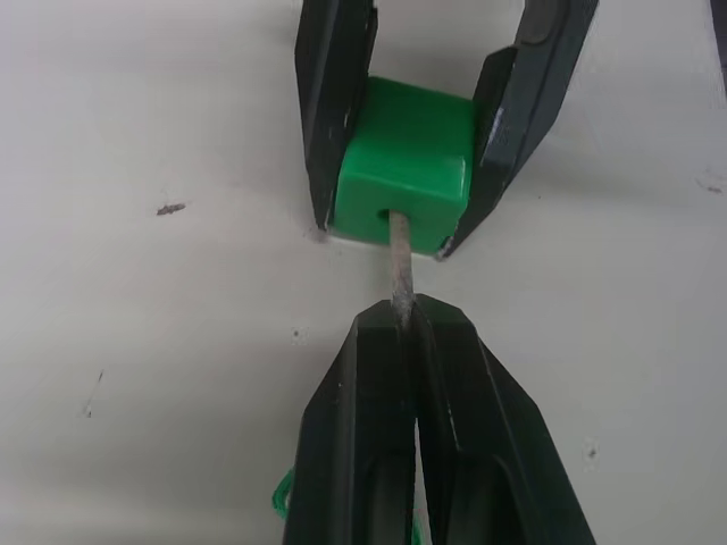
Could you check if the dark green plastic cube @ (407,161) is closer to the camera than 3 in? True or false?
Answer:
False.
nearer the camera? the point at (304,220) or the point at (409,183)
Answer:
The point at (409,183).
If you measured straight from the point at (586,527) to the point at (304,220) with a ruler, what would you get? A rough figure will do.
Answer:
About 4 in.
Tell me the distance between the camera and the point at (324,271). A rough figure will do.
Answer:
About 5 in.
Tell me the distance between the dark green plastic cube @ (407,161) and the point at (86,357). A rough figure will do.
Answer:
About 3 in.
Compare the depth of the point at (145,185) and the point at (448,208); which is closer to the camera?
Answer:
The point at (448,208).
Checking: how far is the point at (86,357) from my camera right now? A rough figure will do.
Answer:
About 4 in.
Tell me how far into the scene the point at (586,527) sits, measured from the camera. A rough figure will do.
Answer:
About 2 in.
